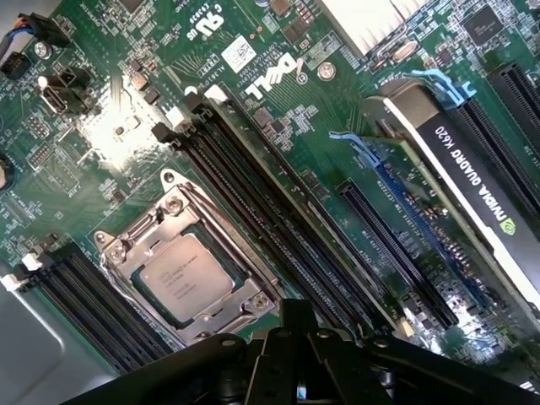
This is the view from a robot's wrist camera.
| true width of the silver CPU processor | 8 centimeters |
